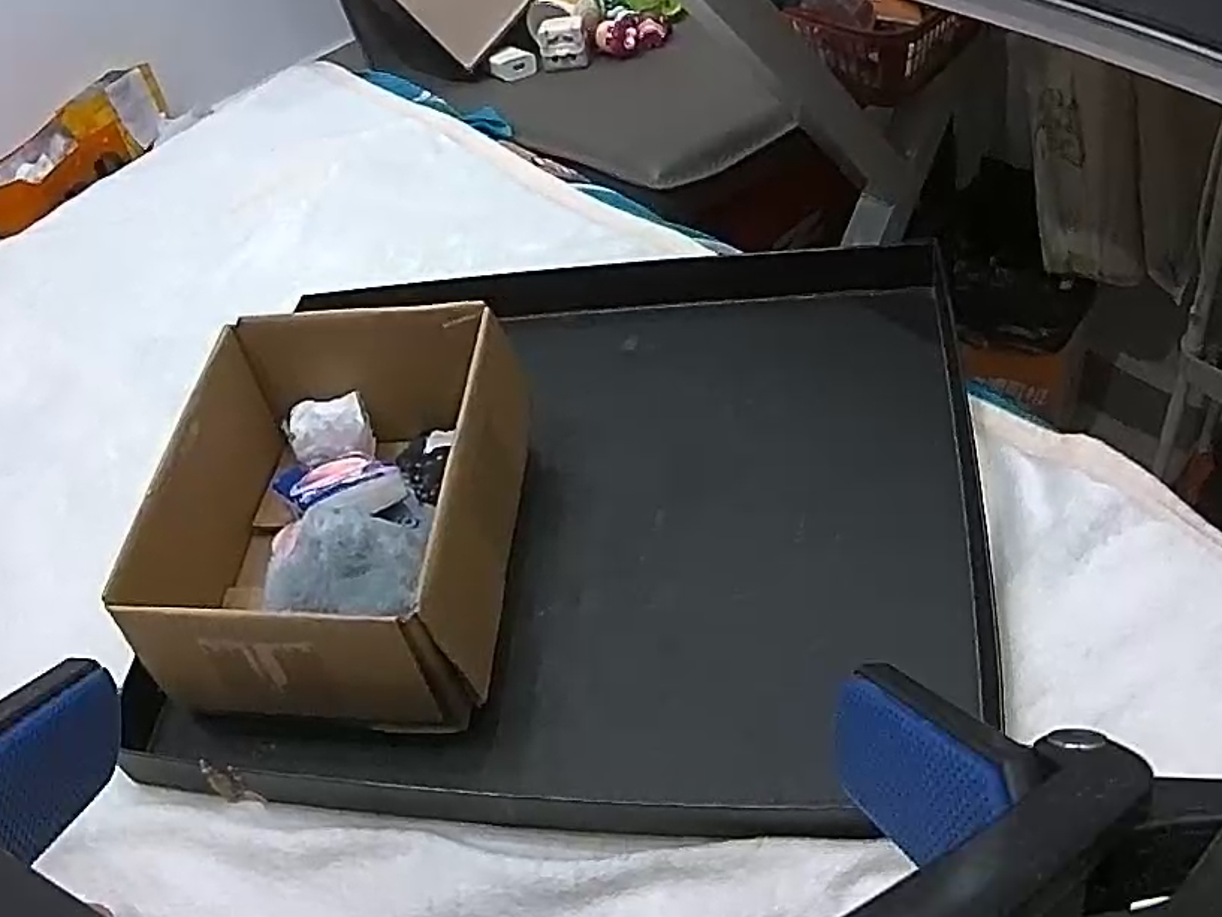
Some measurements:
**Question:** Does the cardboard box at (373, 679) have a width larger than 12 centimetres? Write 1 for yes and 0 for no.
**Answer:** 1

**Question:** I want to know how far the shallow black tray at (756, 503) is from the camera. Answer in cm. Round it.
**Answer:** 54

